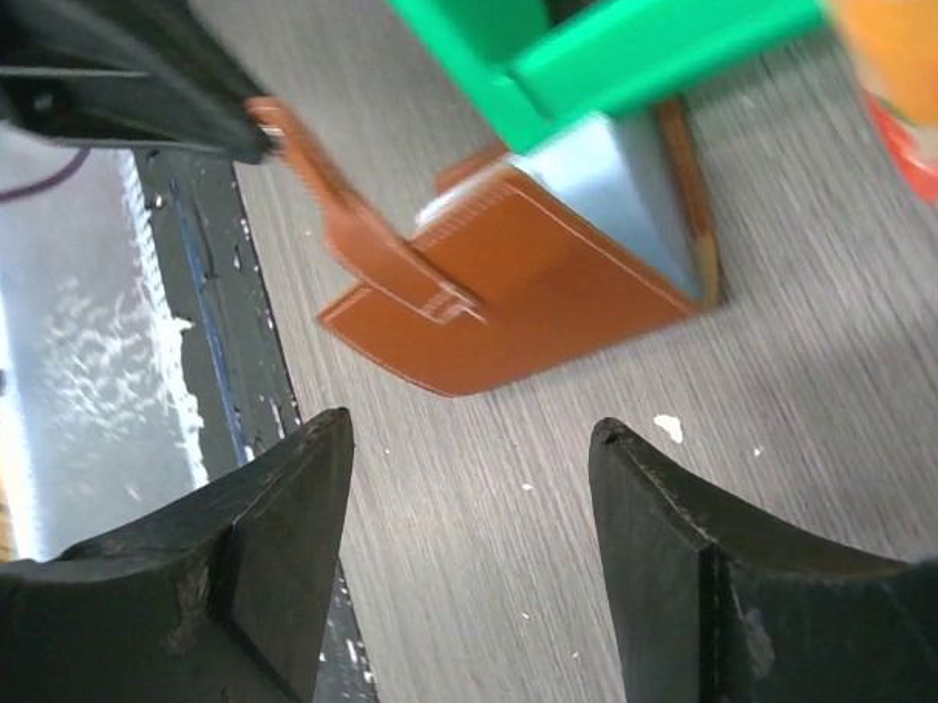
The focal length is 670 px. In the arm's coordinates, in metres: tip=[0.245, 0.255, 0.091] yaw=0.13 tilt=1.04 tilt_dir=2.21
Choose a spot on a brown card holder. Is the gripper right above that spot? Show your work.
Brown card holder: at (510, 292)
Spot straight below the gripper: (640, 399)
Offset right in the picture ≈ -0.018 m
Offset up in the picture ≈ 0.034 m
Picture right, in the arm's axes = (cos(yaw), sin(yaw)) = (cos(0.13), sin(0.13)) = (0.992, 0.130)
Picture up, in the arm's axes = (-sin(yaw), cos(yaw)) = (-0.130, 0.992)
Move = offset right · picture right + offset up · picture up = -0.018 · (0.992, 0.130) + 0.034 · (-0.130, 0.992) = (-0.022, 0.031) m
Goal = tip + move = (0.245, 0.255) + (-0.022, 0.031) = (0.223, 0.286) m
Length of the move = √((-0.022)² + 0.031²) = 0.038 m
Lined up (within 0.02 m)? 0.038 ≥ 0.02, so no
